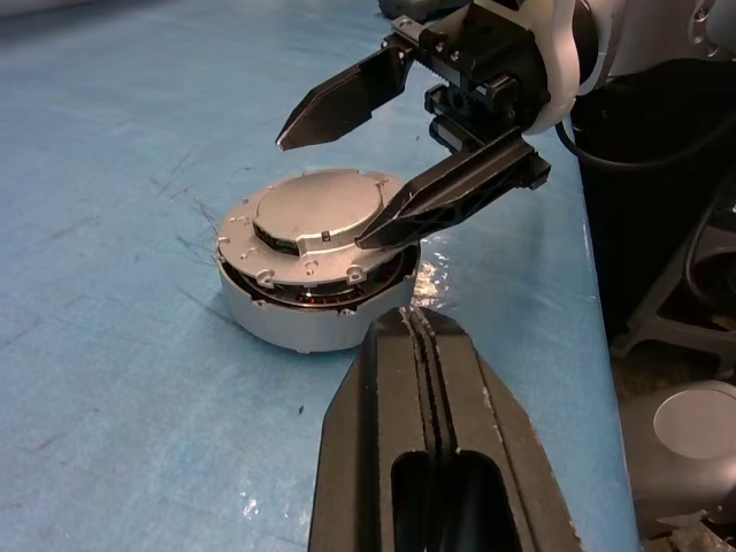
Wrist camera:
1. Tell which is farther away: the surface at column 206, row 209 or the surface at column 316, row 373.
the surface at column 206, row 209
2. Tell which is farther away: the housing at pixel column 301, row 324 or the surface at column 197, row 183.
the surface at column 197, row 183
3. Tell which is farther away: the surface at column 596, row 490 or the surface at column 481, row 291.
the surface at column 481, row 291
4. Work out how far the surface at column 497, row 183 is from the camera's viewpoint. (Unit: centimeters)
17.4 centimeters
